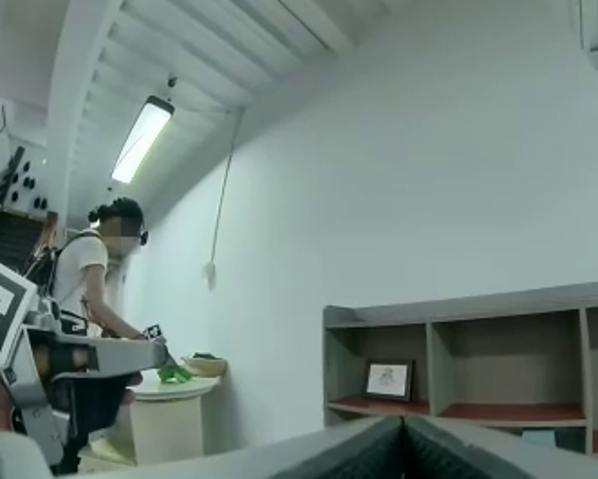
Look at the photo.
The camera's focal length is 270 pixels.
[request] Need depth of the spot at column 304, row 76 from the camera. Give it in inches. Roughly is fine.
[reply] About 61 inches
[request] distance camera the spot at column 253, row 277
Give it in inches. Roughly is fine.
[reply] About 51 inches
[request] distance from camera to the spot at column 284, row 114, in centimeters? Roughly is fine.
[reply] About 155 centimeters
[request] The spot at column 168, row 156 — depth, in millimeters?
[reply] About 2639 millimeters
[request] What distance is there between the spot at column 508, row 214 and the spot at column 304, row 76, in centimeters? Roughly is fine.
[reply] About 143 centimeters
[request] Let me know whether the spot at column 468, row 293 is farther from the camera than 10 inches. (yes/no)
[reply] Yes
